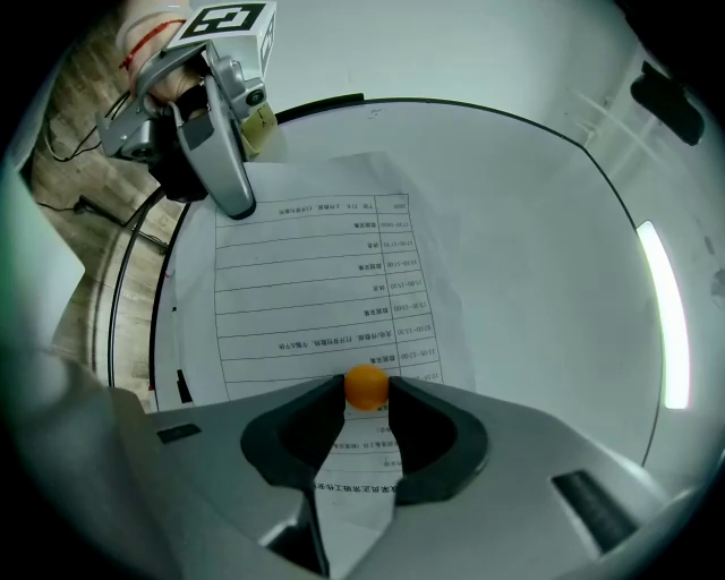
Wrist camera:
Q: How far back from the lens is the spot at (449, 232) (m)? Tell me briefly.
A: The spot at (449, 232) is at a depth of 0.125 m.
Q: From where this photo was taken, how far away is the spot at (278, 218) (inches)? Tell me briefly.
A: The spot at (278, 218) appears at a camera distance of 5.2 in.
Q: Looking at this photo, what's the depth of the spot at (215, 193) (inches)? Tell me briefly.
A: From where the picture was taken, the spot at (215, 193) is about 3.5 in away.
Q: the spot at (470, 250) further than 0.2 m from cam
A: no
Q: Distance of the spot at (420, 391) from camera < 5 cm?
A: no
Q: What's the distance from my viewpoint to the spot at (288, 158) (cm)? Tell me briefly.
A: The spot at (288, 158) appears at a camera distance of 17.5 cm.
